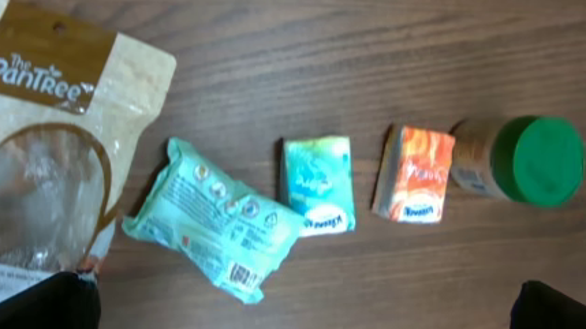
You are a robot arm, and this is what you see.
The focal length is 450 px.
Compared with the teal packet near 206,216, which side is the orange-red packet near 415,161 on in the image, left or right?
right
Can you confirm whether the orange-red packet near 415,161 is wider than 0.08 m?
nope
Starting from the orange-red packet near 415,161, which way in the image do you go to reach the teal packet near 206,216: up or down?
down
